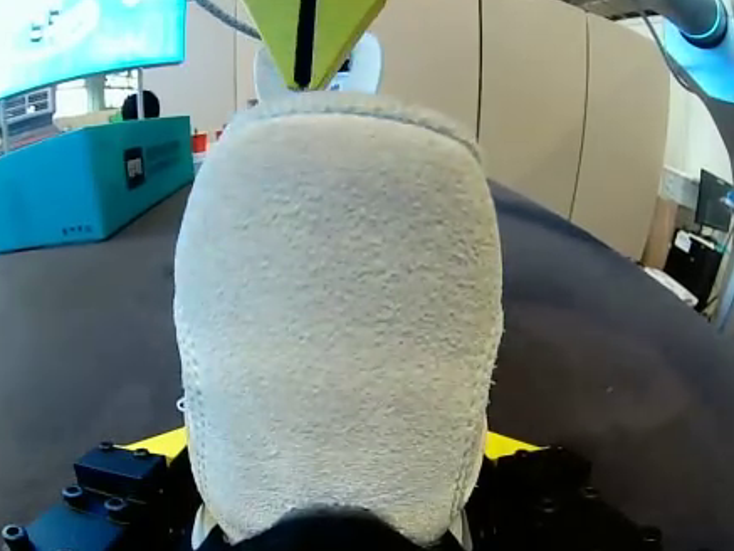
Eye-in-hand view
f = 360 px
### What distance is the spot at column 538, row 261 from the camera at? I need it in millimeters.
331mm

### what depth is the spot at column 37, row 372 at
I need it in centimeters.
14cm

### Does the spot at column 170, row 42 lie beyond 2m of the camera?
No

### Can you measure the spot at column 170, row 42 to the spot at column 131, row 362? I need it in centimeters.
161cm

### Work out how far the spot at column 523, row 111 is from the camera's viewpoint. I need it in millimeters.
1977mm

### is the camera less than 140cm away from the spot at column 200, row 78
No

